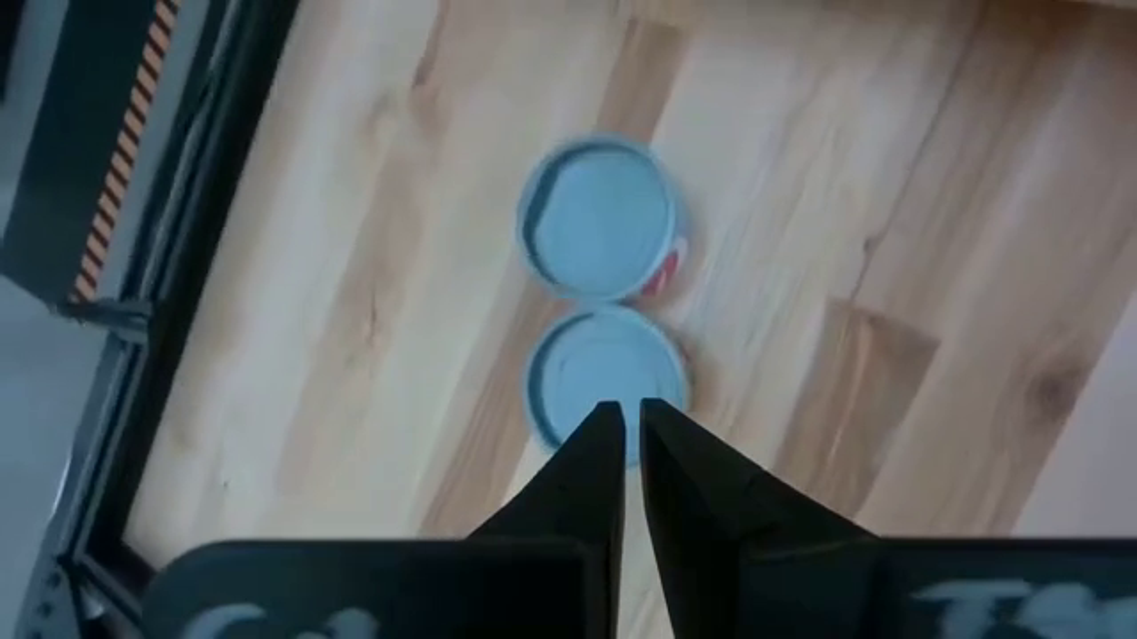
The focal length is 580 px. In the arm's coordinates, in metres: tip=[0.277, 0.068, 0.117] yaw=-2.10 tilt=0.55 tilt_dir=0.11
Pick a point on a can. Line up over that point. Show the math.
Can: pixel (601, 212)
Going straight down, the gripper lands at: (711, 399)
Gap right in the picture ≈ -0.038 m
Gap up in the picture ≈ 0.075 m
Picture right, in the arm's axes = (cos(yaw), sin(yaw)) = (cos(-2.10), sin(-2.10)) = (-0.505, -0.863)
Picture up, in the arm's axes = (-sin(yaw), cos(yaw)) = (0.863, -0.505)
Move = gap right · picture right + gap up · picture up = -0.038 · (-0.505, -0.863) + 0.075 · (0.863, -0.505) = (0.084, -0.005) m
New position = tip + move = (0.277, 0.068) + (0.084, -0.005) = (0.361, 0.063) m
Distance to move = √(0.084² + (-0.005)²) = 0.084 m
Lined up to begin with (within 0.02 m)? 0.084 ≥ 0.02, so no
